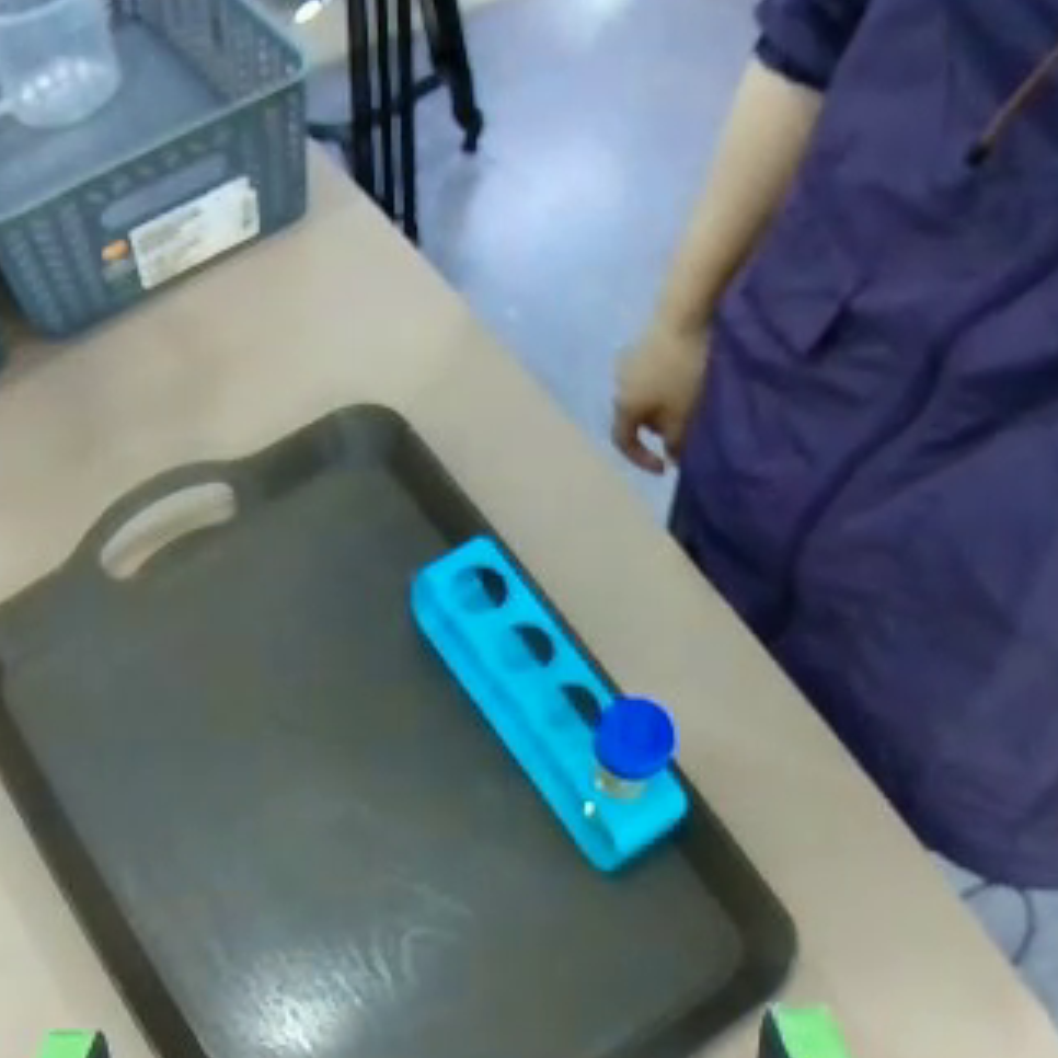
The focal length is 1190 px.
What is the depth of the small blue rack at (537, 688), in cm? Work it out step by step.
Physical size: about 17.0 cm
Opposite edges: (439, 561), (650, 842)
Size in pixels = sqrt((650 - 439)^2 + (842 - 561)^2) = 351 px
Depth = focal length * physical size / size in pixels = 1190 * 17.0 / 351 = 57.6 cm
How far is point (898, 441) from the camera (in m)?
0.554
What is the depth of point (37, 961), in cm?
57.6
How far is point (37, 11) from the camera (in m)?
0.673
